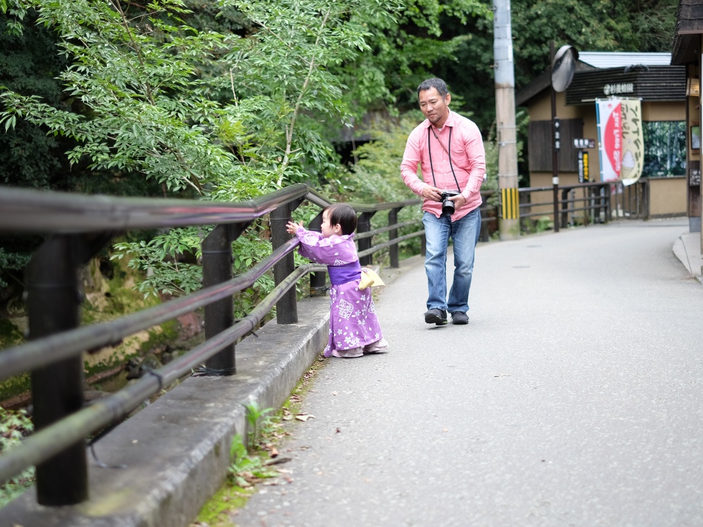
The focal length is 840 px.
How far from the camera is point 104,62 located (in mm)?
8776

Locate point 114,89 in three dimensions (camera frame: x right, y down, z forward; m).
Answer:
(-2.27, -1.66, 8.05)

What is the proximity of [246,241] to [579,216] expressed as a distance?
64.2ft

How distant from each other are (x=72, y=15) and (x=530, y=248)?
1108 centimetres

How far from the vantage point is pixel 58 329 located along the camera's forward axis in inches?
92.5

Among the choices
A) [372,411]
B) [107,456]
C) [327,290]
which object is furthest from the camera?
[327,290]

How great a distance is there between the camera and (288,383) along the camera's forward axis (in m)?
4.75

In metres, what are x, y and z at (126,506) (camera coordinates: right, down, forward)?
(-0.65, 0.70, 2.43)

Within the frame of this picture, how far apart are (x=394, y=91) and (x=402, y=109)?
22.0 ft

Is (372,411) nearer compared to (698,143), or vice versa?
(372,411)

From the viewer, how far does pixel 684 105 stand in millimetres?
25930

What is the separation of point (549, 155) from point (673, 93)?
186 inches

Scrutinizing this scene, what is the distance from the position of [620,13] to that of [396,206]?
2197 cm

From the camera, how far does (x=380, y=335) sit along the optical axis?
618 cm

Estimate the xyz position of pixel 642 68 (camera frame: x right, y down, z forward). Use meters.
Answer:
(8.67, -5.81, 25.19)

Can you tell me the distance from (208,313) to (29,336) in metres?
1.60

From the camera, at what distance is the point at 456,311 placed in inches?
291

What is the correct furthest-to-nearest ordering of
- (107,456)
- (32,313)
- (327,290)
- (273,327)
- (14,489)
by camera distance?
(327,290), (273,327), (14,489), (107,456), (32,313)

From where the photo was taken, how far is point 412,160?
7.20 metres

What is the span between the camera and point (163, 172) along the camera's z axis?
28.3 ft

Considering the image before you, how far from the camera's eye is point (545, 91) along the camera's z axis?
28639mm

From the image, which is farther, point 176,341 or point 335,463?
point 176,341

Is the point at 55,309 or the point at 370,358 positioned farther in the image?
the point at 370,358
